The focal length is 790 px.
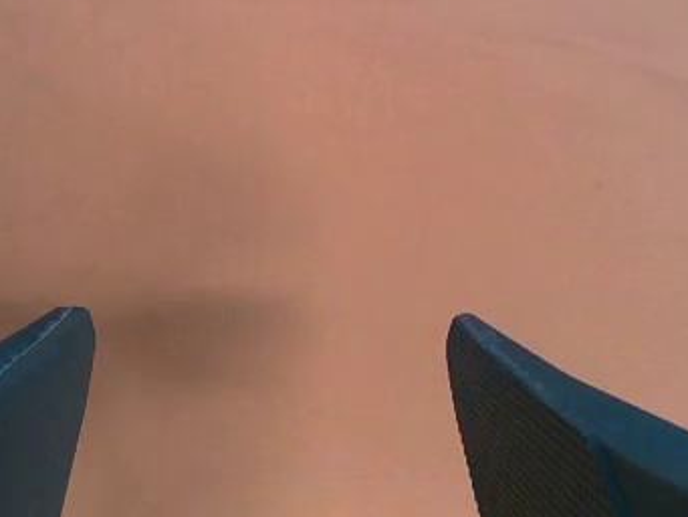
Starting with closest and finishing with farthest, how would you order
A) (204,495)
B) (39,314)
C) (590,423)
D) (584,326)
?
(590,423) < (39,314) < (204,495) < (584,326)

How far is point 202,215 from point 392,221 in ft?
0.17

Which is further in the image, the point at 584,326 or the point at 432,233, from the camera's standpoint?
the point at 584,326

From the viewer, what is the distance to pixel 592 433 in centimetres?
9.1

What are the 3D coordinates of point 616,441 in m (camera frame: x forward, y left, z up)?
(0.089, -0.029, -0.020)

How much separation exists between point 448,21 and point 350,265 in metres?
0.07

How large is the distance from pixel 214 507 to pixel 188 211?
73mm

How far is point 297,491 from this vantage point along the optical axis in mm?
204

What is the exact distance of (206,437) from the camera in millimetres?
190

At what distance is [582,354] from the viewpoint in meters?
0.25

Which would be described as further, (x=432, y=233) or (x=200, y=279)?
(x=432, y=233)

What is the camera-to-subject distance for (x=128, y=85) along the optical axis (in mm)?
173

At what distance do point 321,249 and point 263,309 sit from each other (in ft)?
0.07

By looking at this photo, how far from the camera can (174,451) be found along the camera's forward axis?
7.35 inches

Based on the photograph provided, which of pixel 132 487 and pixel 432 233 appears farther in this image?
pixel 432 233

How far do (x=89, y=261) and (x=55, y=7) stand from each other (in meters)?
0.06

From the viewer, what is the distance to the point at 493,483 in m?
0.12

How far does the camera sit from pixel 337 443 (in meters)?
0.21

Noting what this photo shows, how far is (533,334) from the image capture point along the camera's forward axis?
237 millimetres

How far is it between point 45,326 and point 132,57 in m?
0.07

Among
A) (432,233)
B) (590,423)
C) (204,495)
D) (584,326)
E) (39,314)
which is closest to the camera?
(590,423)

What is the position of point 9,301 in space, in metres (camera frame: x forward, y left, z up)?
(0.165, 0.072, -0.009)

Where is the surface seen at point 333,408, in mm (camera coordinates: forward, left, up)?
(207, 3, -39)
